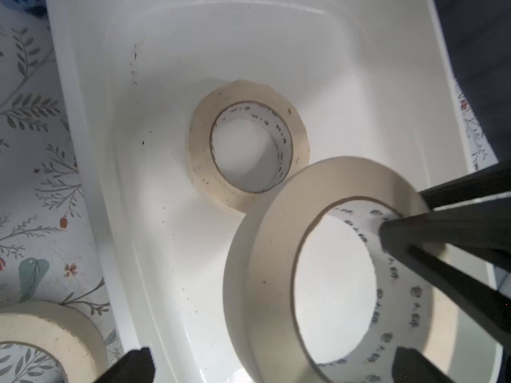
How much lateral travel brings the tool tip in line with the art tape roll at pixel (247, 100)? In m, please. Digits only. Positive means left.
0.02
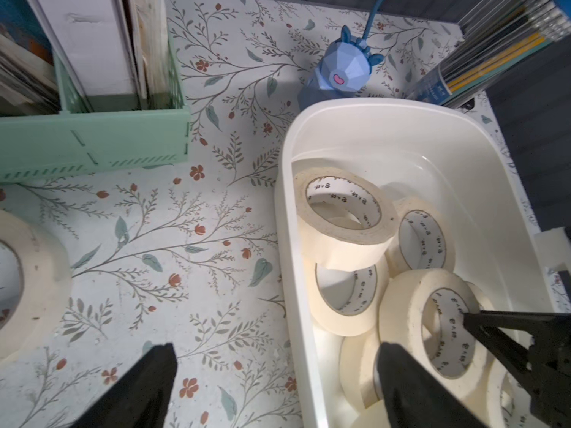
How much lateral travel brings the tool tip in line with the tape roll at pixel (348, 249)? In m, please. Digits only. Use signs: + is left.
-0.07
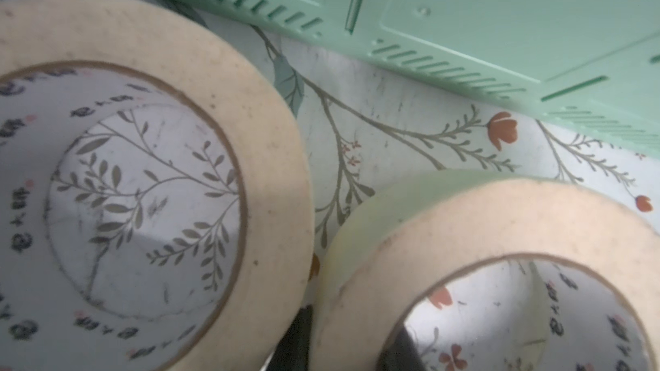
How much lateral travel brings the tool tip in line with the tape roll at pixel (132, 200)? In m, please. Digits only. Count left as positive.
0.08
